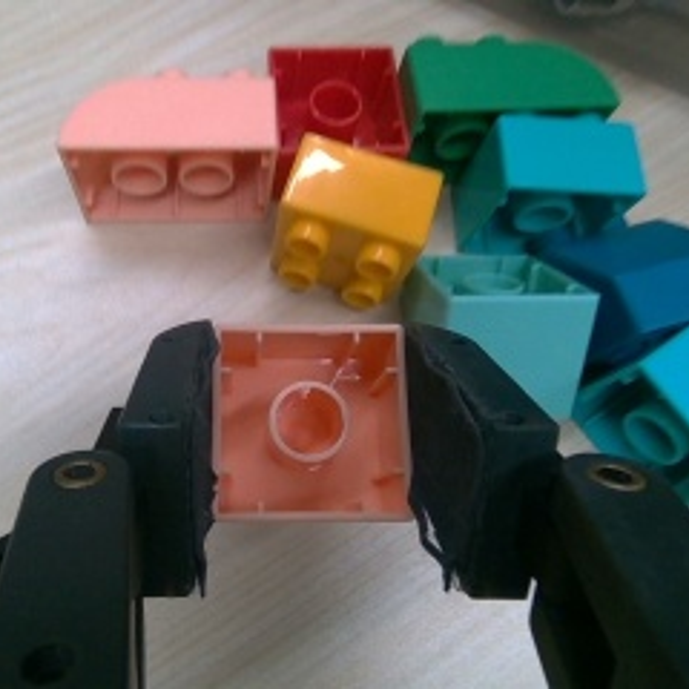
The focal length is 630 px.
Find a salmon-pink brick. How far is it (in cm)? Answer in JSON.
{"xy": [308, 423], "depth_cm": 10.8}
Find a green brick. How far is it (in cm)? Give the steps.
Location: (503, 78)
Edges: (409, 119), (575, 53)
Apparent span = sqrt((575 - 409)^2 + (119 - 53)^2) = 179 px
Actual span ≈ 4.4 cm
Distance = focal length * actual span / apparent span = 630 * 4.4 / 179 = 15.5 cm
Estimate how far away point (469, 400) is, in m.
0.080
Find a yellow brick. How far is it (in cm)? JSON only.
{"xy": [354, 216], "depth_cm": 13.1}
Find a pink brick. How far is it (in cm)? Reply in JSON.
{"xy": [170, 142], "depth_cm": 13.6}
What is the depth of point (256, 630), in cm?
13.3
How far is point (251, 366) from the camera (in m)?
0.115
